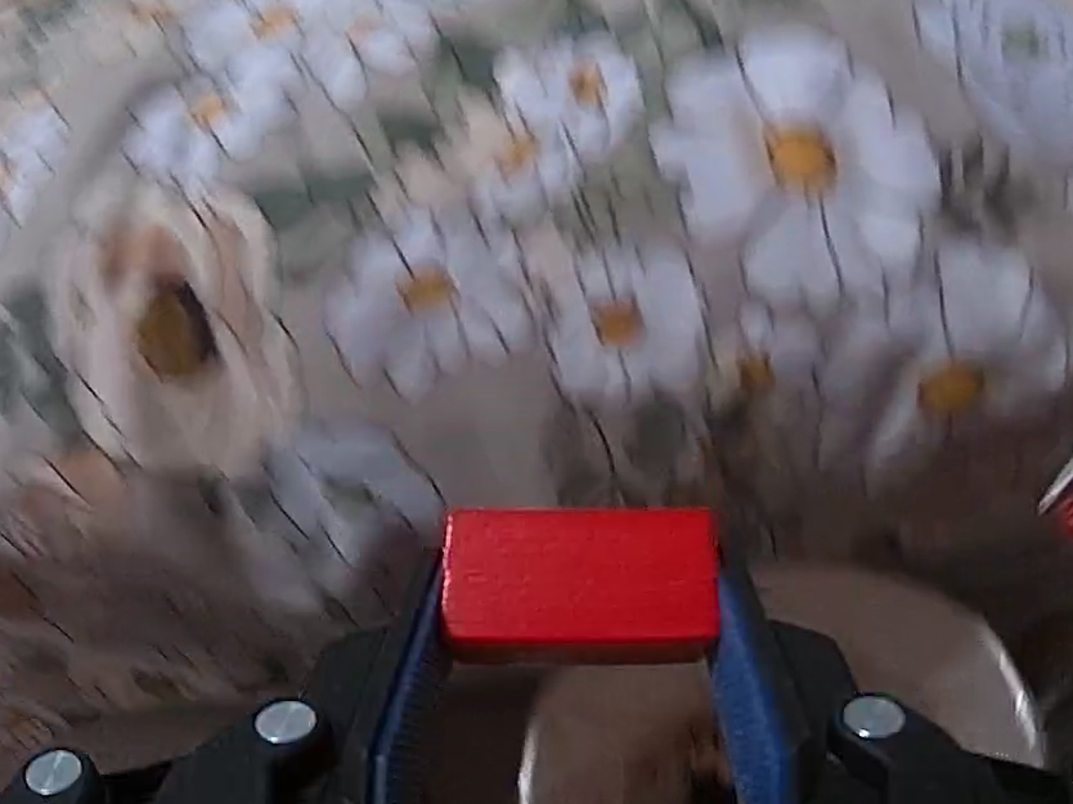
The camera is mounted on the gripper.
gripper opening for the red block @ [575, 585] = 21 mm
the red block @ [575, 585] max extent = 38 mm
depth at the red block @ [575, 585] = 106 mm
